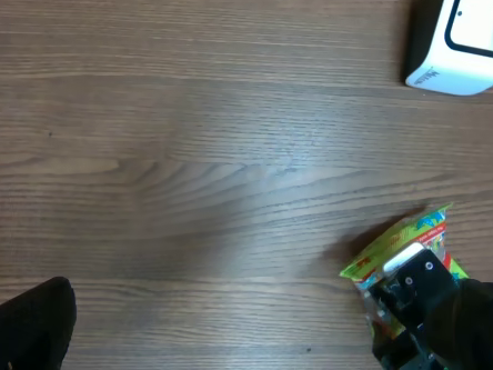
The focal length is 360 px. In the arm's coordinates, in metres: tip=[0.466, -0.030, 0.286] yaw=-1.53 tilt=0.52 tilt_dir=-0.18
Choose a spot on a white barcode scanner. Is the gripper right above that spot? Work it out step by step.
White barcode scanner: pixel (475, 3)
Going straight down, the gripper lands at: (223, 216)
Gap right in the image ≈ 0.231 m
Gap up in the image ≈ 0.207 m
Image right, in the arm's axes = (cos(yaw), sin(yaw)) = (cos(-1.53), sin(-1.53)) = (0.041, -0.999)
Image up, in the arm's axes = (-sin(yaw), cos(yaw)) = (0.999, 0.041)
Move = gap right × image right + gap up × image up = 0.231 × (0.041, -0.999) + 0.207 × (0.999, 0.041) = (0.216, -0.222) m
New position = tip + move = (0.466, -0.030) + (0.216, -0.222) = (0.682, -0.252) m
Distance to move = √(0.216² + (-0.222)²) = 0.310 m
Lined up (within 0.02 m)? 0.310 ≥ 0.02, so no
